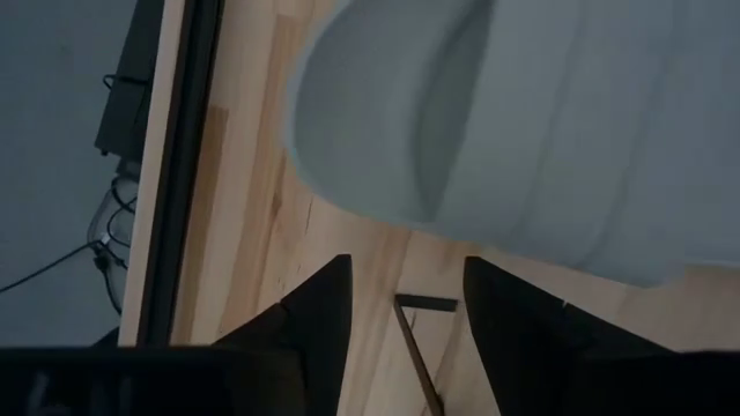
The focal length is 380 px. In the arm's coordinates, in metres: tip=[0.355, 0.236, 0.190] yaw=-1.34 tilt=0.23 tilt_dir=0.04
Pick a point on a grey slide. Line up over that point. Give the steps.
Grey slide: pixel (522, 127)
Going straight down, the gripper lands at: (375, 204)
Offset right in the image ≈ 0.034 m
Offset up in the image ≈ 0.043 m
Image right, in the arm's axes = (cos(yaw), sin(yaw)) = (cos(-1.34), sin(-1.34)) = (0.229, -0.973)
Image up, in the arm's axes = (-sin(yaw), cos(yaw)) = (0.973, 0.229)
Move = offset right × image right + offset up × image up = 0.034 × (0.229, -0.973) + 0.043 × (0.973, 0.229) = (0.050, -0.023) m
New position = tip + move = (0.355, 0.236) + (0.050, -0.023) = (0.405, 0.213) m
Distance to move = √(0.050² + (-0.023)²) = 0.055 m
Lined up to begin with (within 0.02 m)? 0.055 ≥ 0.02, so no
